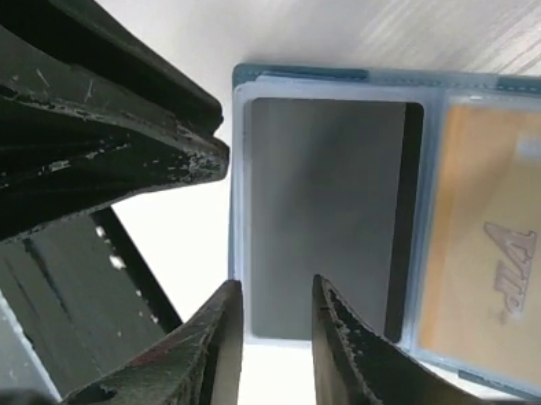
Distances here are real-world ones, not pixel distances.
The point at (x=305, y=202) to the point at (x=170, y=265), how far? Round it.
9 centimeters
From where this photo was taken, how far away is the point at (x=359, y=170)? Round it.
19 centimeters
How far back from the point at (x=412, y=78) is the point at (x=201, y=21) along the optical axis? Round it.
4 centimeters
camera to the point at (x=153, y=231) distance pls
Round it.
26 centimeters
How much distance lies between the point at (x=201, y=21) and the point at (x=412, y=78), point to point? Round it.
9 centimeters
